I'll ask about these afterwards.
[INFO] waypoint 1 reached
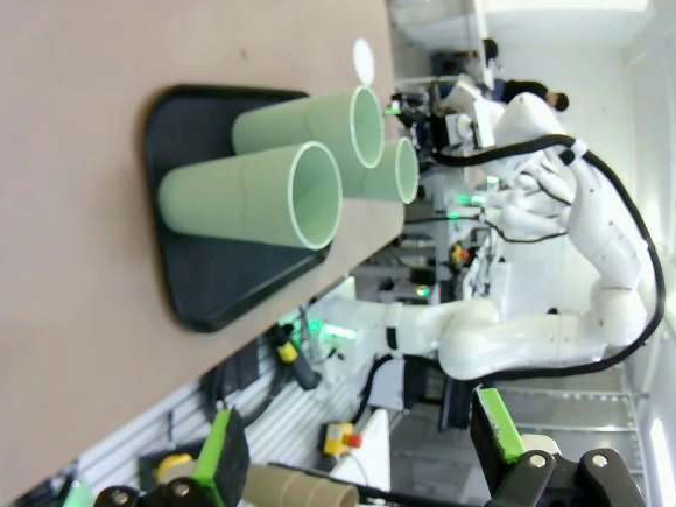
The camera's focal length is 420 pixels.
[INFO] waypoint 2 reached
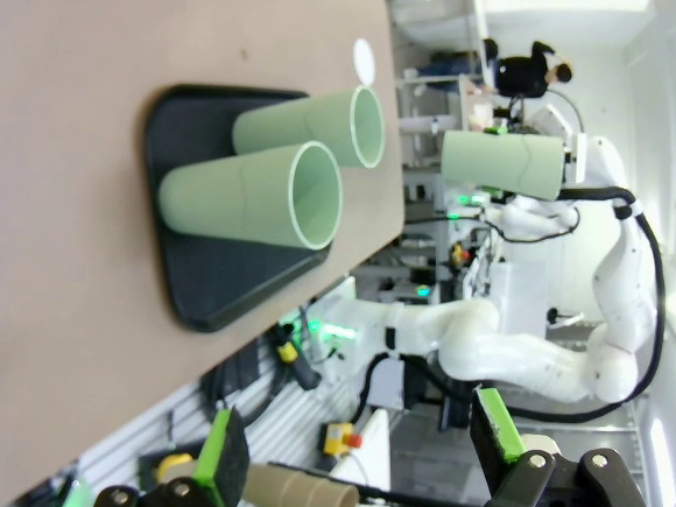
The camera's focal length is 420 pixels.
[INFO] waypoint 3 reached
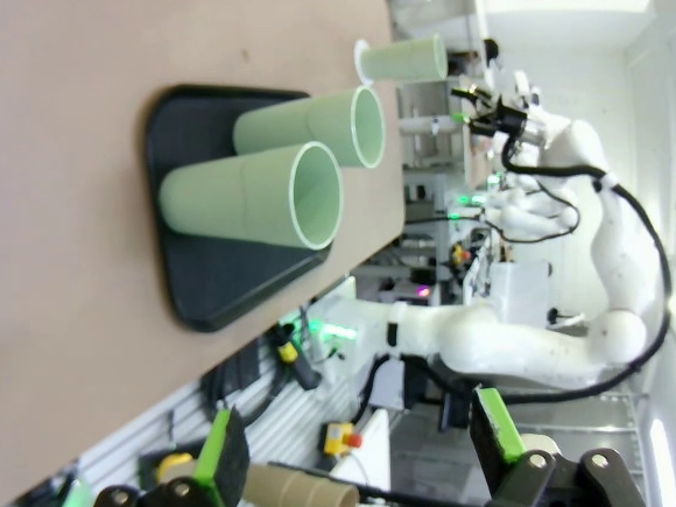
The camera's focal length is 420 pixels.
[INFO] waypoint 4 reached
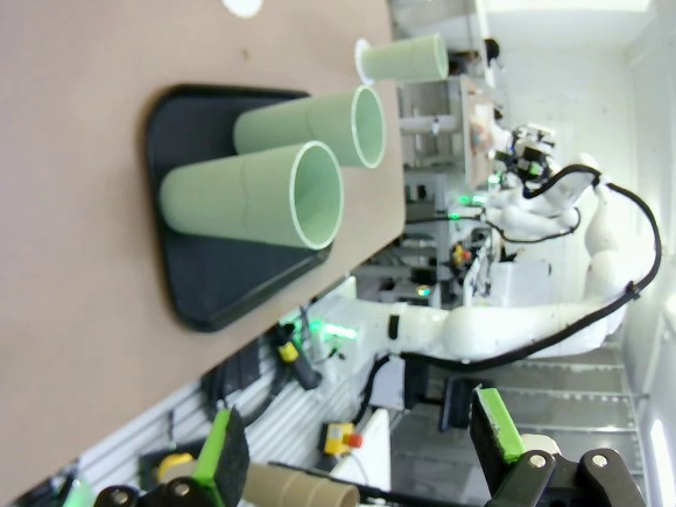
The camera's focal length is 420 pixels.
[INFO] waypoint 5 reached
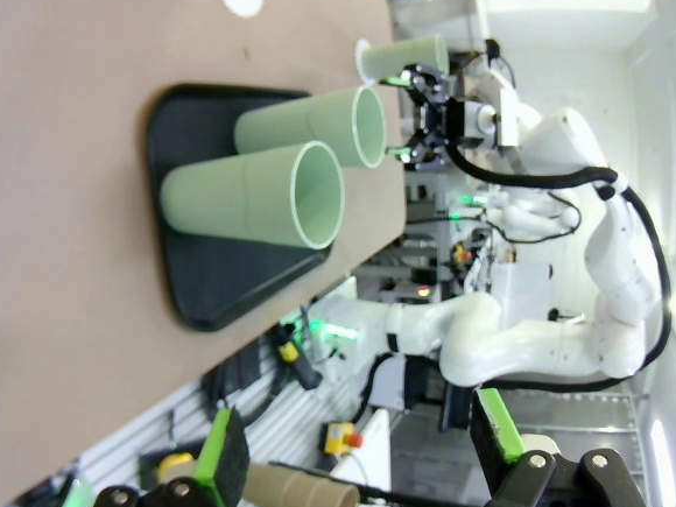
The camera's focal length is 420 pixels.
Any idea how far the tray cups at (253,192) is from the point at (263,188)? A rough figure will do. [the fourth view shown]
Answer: about 1 cm
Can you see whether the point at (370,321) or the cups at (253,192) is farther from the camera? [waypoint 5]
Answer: the point at (370,321)
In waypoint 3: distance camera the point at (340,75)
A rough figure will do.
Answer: about 71 cm
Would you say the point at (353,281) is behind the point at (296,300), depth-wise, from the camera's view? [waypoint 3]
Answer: yes
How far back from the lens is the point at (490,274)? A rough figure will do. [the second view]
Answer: about 257 cm
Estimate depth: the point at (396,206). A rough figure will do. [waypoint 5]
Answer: about 98 cm
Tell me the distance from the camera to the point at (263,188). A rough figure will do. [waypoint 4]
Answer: about 31 cm
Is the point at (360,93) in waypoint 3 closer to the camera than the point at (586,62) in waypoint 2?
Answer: yes
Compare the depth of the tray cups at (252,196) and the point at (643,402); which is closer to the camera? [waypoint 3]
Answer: the tray cups at (252,196)
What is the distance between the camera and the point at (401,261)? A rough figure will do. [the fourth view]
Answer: about 301 cm
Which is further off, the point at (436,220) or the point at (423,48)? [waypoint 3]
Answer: the point at (436,220)
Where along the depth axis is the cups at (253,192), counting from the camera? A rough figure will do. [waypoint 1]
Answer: about 32 cm
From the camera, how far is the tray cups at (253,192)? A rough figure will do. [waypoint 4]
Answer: about 32 cm
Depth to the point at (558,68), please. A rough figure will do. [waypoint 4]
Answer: about 397 cm
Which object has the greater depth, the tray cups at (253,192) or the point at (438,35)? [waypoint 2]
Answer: the point at (438,35)
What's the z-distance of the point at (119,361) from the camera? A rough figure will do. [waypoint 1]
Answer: about 35 cm
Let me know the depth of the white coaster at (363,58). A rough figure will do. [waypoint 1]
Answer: about 79 cm
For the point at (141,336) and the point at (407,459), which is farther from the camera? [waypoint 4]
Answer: the point at (407,459)
